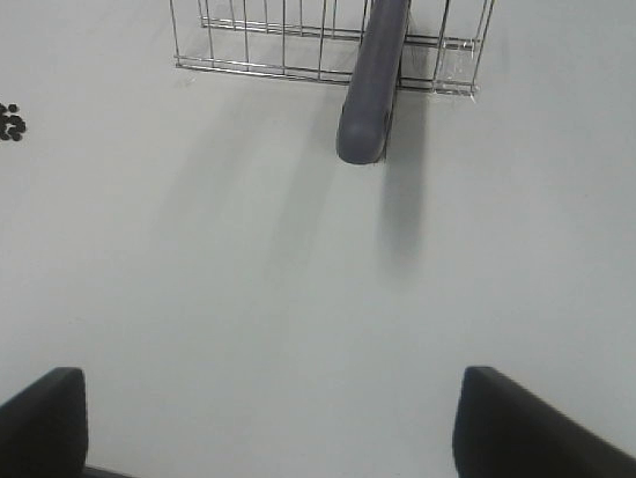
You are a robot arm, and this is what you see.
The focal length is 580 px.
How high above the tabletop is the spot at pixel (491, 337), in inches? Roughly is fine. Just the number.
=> 0
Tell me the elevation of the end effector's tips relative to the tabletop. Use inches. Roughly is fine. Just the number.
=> 9
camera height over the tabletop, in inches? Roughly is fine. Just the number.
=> 13
